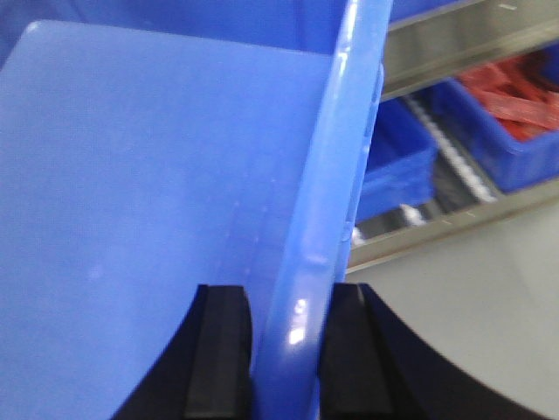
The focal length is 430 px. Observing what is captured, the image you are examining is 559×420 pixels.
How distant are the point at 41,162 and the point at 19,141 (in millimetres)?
23

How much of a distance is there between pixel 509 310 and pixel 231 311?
1237mm

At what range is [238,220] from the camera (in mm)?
278

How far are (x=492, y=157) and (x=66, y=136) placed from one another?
0.948 m

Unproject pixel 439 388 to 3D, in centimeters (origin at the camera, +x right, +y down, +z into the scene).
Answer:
(2.7, 3.2, 7.2)

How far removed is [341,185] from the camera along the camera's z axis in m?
0.127

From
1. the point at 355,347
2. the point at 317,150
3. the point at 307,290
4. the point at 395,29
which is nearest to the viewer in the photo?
the point at 355,347

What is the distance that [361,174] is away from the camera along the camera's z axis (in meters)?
0.166

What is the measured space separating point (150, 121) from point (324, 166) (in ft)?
0.723

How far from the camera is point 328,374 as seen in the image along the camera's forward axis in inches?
3.50

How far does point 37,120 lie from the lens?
0.340 meters

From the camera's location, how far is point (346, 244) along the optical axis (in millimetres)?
134

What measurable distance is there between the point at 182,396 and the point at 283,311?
0.040m

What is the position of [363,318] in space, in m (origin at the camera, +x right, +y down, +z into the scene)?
(0.019, 0.028, 0.099)

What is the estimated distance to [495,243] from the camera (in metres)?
1.244

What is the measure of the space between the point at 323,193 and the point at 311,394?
52 millimetres

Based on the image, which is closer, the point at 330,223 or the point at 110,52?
the point at 330,223

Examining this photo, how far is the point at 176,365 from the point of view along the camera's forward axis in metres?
0.081

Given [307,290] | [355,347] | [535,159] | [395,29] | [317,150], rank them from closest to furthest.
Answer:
[355,347] → [307,290] → [317,150] → [395,29] → [535,159]

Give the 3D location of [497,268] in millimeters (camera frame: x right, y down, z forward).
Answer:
(603, 200, 1200)

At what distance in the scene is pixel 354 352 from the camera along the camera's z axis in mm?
88

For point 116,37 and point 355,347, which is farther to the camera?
point 116,37

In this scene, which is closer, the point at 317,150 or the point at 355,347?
the point at 355,347
